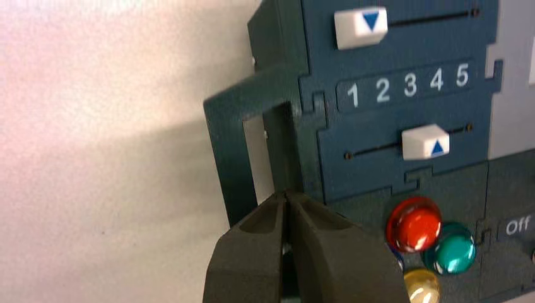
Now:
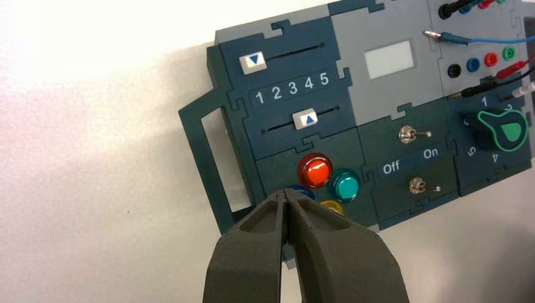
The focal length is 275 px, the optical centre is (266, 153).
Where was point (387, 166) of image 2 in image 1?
[512, 224]
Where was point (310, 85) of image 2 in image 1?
[439, 84]
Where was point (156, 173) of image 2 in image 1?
[149, 181]
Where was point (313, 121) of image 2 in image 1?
[442, 150]
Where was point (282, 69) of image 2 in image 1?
[401, 48]
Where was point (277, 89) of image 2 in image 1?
[385, 83]
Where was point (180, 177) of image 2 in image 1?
[185, 190]
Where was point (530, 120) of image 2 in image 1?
out of view
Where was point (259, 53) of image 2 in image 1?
[381, 11]
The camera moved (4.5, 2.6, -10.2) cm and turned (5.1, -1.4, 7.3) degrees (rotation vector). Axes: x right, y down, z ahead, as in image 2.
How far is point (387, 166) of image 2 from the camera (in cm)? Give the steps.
Same point in image 1: (512, 224)
Lens distortion: small
Corrected for the turn = (512, 224) rotated by (-5.1, 1.4, -7.3) degrees = (539, 219)
Disparity in x = 539 − 387 = 152 px
Pixels from centre = 539 − 266 = 273 px
Depth = (focal length × move right − pixels from centre × move ahead) / disparity = (275 × 4.5 − 273 × (-10.2)) / 152 = (1237.5 − (-2784.6)) / 152 = 4022.1 / 152 = 26.5 cm
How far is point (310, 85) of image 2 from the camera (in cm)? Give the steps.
Same point in image 1: (439, 84)
Lens distortion: small
Corrected for the turn = (439, 84) rotated by (-5.1, 1.4, -7.3) degrees = (436, 87)
Disparity in x = 436 − 310 = 126 px
Pixels from centre = 436 − 266 = 170 px
Depth = (focal length × move right − pixels from centre × move ahead) / disparity = (275 × 4.5 − 170 × (-10.2)) / 126 = (1237.5 − (-1734)) / 126 = 2971.5 / 126 = 23.6 cm
